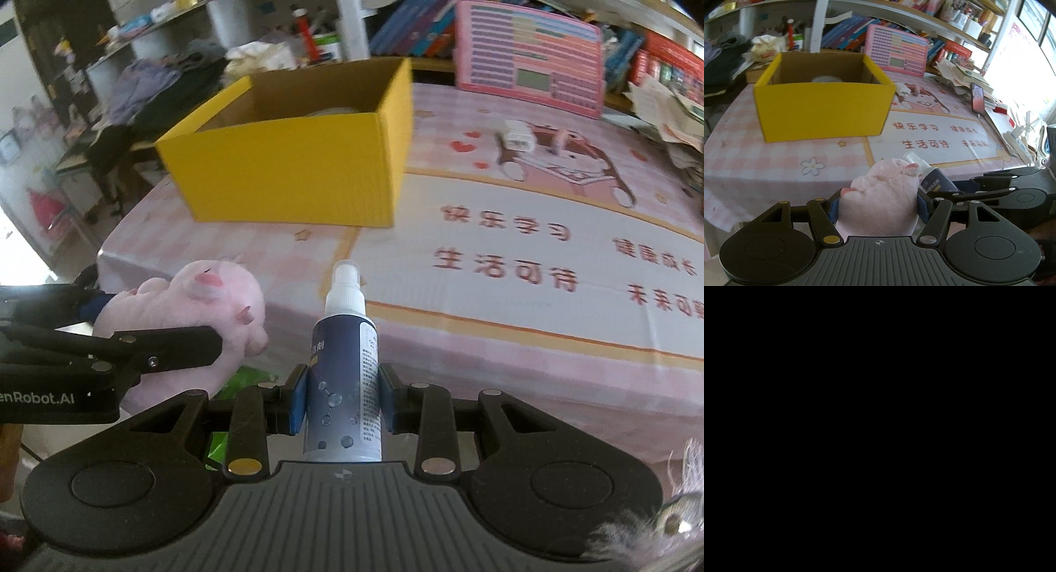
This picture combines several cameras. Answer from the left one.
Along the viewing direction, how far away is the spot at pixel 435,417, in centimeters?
~7.6 centimeters

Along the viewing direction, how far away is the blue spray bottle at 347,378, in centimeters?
~12.4 centimeters

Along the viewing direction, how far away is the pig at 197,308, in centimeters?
~14.0 centimeters

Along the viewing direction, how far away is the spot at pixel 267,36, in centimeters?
~62.7 centimeters

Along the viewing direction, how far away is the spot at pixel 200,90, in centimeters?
~56.9 centimeters

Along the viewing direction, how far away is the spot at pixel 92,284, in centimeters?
~112.8 centimeters

